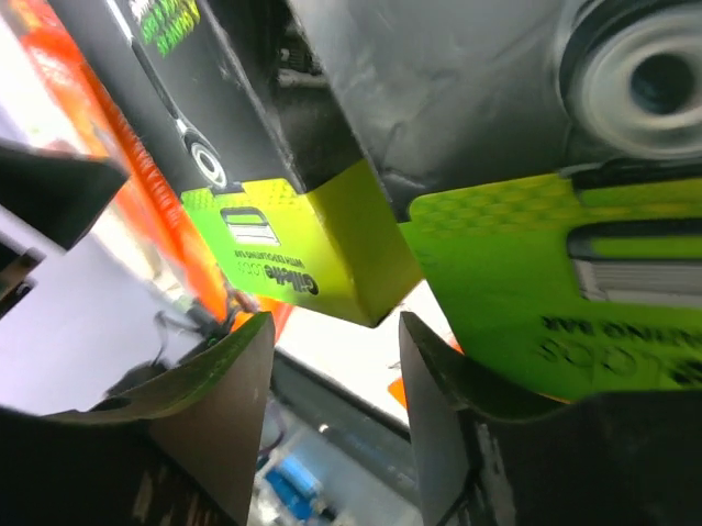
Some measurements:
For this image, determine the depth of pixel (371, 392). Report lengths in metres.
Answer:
Maybe 0.311 m.
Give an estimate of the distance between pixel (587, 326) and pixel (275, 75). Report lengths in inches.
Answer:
Roughly 3.1 in in a straight line.
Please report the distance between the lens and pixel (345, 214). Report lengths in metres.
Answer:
It's 0.109 m away.
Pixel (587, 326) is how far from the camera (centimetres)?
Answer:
Close to 6.9 cm.
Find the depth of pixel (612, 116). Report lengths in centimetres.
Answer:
Depth: 4.9 cm.
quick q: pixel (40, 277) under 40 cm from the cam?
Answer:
no
